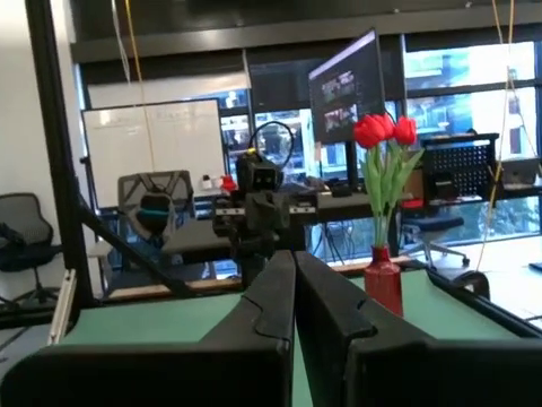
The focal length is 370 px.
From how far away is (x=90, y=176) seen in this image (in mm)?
3354

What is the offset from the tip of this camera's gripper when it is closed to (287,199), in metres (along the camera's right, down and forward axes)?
(0.019, -0.025, 0.511)

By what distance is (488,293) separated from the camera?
2.298 feet

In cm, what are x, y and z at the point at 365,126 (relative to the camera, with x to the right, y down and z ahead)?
(14.7, -12.0, 57.3)

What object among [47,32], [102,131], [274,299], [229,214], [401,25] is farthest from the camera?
[401,25]

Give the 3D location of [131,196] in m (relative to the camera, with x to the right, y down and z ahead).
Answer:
(-0.889, -0.047, 2.315)

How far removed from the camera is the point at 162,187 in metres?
2.333

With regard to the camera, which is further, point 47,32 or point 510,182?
point 510,182

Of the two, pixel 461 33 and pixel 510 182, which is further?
pixel 461 33

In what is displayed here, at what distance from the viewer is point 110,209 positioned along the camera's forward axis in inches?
132.89

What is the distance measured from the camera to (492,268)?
335.3 cm

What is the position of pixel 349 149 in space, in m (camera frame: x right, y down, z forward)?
(0.342, -0.234, 1.607)

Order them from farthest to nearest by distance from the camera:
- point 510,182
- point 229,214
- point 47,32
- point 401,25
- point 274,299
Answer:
point 401,25 → point 510,182 → point 47,32 → point 229,214 → point 274,299

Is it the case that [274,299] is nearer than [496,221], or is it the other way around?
[274,299]

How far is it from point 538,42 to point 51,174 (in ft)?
16.287

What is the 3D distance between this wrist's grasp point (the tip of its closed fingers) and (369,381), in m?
0.058

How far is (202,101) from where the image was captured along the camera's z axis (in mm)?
3427

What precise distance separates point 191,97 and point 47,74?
9.895 ft

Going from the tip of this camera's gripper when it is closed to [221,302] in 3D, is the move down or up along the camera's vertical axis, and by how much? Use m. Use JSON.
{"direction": "down", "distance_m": 0.182}

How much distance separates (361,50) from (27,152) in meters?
3.410

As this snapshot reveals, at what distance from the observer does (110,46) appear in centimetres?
353.2

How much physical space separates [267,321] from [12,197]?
4.107 m

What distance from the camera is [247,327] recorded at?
62 mm

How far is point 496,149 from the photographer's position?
2.360m

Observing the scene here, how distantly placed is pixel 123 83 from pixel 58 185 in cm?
321.5

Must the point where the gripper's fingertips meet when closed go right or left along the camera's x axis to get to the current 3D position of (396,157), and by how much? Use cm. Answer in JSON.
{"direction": "right", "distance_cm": 19.4}

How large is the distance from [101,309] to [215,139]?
9.244ft
